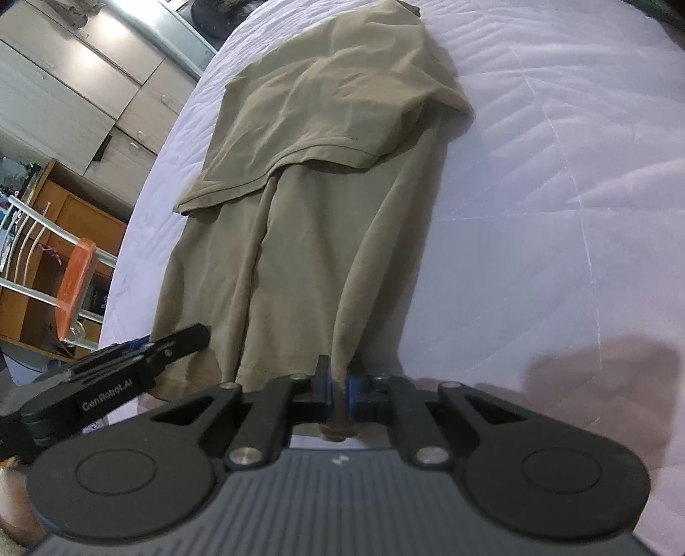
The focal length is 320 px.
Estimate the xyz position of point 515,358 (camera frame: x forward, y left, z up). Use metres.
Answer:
(0.124, -0.076, -0.030)

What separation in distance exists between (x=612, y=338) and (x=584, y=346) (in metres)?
0.015

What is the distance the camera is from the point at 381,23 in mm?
189

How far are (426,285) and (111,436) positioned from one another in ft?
0.465

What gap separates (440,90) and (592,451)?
186 millimetres

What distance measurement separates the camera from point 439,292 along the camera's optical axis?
5.87 inches

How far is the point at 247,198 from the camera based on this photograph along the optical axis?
9.47 inches

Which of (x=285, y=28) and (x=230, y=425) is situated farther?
(x=285, y=28)

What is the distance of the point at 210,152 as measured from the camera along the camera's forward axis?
29.5 cm

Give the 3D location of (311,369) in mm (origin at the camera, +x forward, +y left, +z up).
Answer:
(159, 16, -41)

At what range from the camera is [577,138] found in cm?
13.5

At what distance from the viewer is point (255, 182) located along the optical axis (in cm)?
23.4

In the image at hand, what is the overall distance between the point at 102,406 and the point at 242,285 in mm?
115

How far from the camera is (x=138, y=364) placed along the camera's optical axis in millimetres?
157

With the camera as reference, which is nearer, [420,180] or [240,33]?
[420,180]

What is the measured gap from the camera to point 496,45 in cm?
18.5

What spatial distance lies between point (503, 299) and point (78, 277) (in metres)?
1.251

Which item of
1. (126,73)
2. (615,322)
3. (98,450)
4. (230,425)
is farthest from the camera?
(126,73)

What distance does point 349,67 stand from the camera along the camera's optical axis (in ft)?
0.648

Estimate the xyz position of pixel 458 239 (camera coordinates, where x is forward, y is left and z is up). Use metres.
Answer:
(0.153, -0.059, 0.025)

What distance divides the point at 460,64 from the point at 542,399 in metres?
0.240

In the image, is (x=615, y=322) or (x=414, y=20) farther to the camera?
(x=414, y=20)

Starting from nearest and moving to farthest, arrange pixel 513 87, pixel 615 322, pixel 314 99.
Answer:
pixel 615 322 < pixel 513 87 < pixel 314 99
